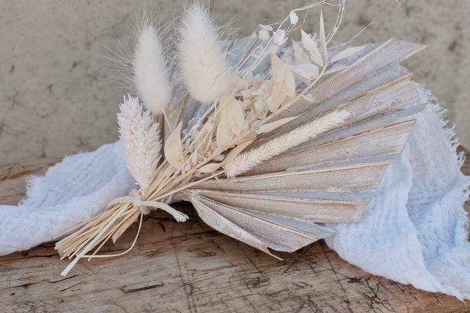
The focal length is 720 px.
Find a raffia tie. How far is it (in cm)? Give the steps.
Location: (147, 205)
Edges: (115, 199), (188, 217)
Span in pixels = sqrt((188 - 115)^2 + (217 - 199)^2) = 75 px
Physical span ≈ 4.3 cm
Depth = focal length * physical span / span in pixels = 720 * 4.3 / 75 = 41.3 cm
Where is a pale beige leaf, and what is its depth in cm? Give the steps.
Location: (322, 36)
Edges: (320, 10), (325, 62)
Span in pixels = sqrt((325 - 320)^2 + (62 - 10)^2) = 52 px
Physical span ≈ 2.8 cm
Depth = focal length * physical span / span in pixels = 720 * 2.8 / 52 = 38.8 cm
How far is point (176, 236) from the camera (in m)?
0.430
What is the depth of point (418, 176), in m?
0.468
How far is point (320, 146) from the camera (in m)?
0.414
